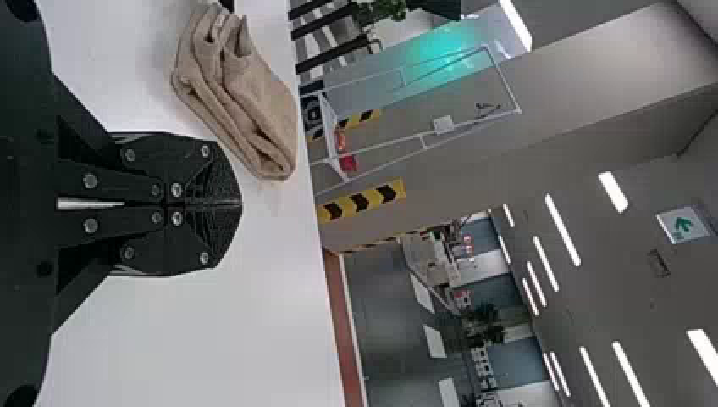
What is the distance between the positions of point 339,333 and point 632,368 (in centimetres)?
466.6

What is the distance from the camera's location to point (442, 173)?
7.557 ft

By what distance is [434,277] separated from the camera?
8.394 m

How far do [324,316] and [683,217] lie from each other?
3.066 meters

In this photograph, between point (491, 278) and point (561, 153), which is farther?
point (491, 278)

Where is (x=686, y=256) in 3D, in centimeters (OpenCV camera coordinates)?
(263.1, 44.9, 297.6)

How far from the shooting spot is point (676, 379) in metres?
3.855

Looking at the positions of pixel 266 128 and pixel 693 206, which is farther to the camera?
pixel 693 206

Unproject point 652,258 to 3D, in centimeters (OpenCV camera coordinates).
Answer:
(270.5, 53.2, 341.8)

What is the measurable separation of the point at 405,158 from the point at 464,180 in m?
0.426

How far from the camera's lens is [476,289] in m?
14.461

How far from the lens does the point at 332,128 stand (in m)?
2.394

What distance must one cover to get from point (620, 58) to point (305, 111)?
2.137m

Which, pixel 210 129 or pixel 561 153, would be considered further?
pixel 561 153

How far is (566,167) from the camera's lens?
98.99 inches

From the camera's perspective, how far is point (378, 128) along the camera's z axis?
259.5 cm

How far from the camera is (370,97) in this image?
2734mm
